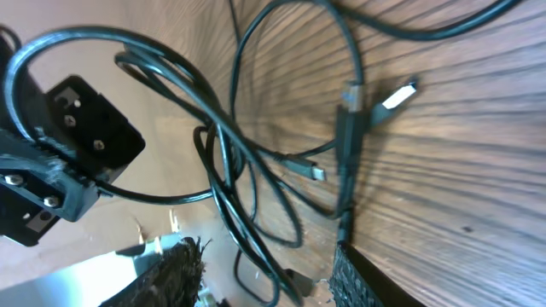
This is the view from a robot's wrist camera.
pixel 247,73 distance from viewpoint: 10 in.
est. distance pixel 287,125 to pixel 247,73: 3 in.
closest between pixel 287,125 and pixel 505,216: Pixel 505,216.
pixel 229,90 depth (from camera): 12 in.
pixel 262,211 range from camera: 12 in.
closest between pixel 263,98 and pixel 136,29: Pixel 263,98.
distance from pixel 263,98 to pixel 136,29: 26 in.
